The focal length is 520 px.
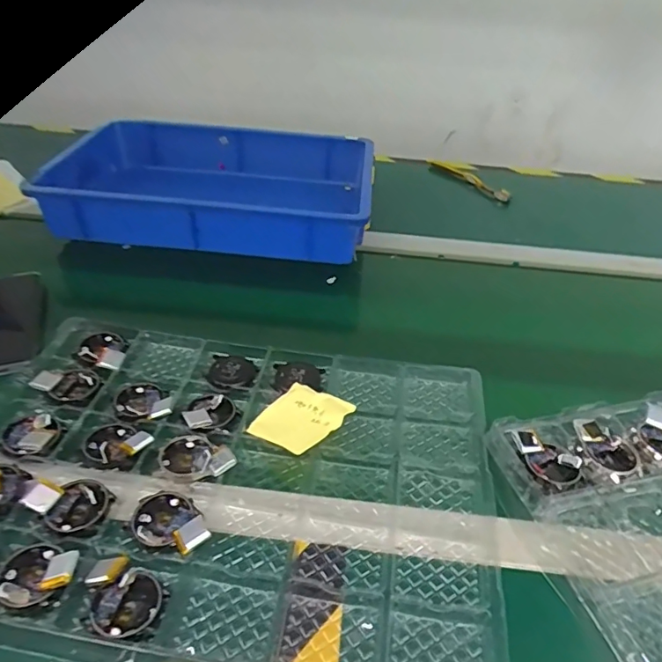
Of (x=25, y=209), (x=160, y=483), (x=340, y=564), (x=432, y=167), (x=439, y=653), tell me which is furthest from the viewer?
(x=432, y=167)

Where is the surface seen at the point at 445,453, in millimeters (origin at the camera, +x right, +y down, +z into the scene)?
(100, 108, 461)

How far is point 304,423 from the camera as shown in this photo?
1.560ft

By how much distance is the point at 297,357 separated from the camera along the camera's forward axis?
0.54 meters

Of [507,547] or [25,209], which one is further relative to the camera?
[25,209]

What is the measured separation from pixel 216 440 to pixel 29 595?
170 mm

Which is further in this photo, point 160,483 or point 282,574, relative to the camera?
point 160,483

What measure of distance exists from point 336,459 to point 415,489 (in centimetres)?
7.1

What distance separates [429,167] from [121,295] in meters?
0.62

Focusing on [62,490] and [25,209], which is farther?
[25,209]

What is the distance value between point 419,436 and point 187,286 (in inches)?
13.91

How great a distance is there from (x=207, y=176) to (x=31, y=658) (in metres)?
0.69

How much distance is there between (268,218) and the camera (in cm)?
64.0

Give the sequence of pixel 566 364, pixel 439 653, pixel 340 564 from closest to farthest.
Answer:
pixel 439 653, pixel 340 564, pixel 566 364

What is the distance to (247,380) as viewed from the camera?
521 millimetres

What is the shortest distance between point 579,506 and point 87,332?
1.621 ft

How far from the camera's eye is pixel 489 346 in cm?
61.5

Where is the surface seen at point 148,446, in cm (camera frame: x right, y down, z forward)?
(-15.2, 9.6, 43.6)

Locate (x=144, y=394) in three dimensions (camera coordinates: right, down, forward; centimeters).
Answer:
(-17.6, 6.0, 49.7)

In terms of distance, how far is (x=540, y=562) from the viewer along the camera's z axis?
15.42 inches

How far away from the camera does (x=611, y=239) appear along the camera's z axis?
2.582 feet

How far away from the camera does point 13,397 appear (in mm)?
469

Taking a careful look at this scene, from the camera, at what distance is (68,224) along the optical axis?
27.08 inches
